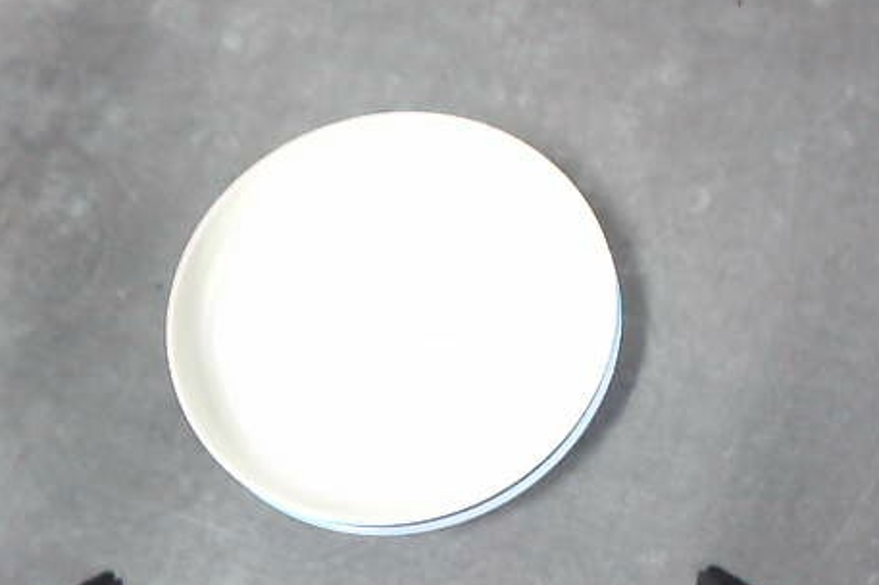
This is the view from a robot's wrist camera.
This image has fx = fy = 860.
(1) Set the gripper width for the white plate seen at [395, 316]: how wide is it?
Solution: 21.3 centimetres
